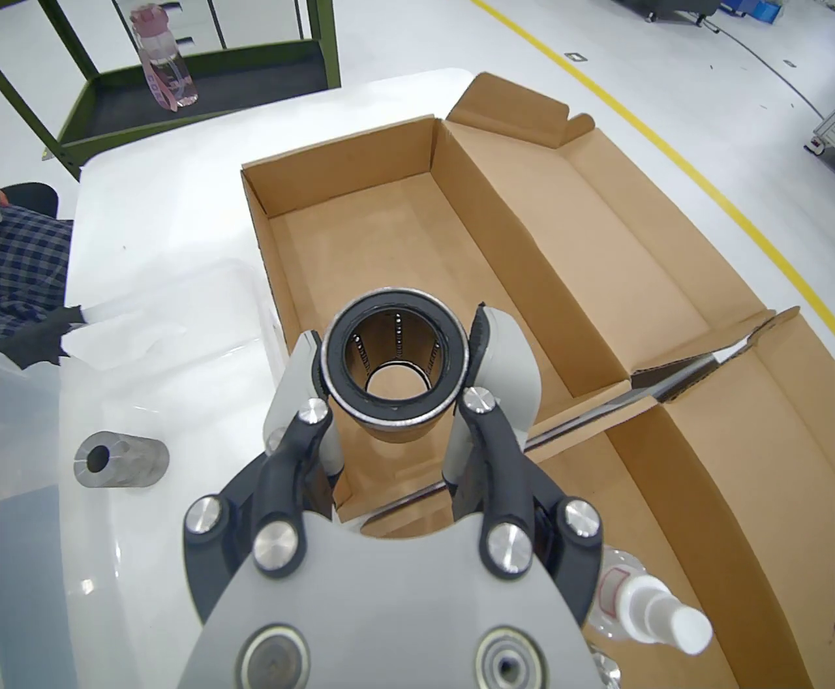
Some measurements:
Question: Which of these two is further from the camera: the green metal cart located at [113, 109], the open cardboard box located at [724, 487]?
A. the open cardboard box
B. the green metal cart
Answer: B

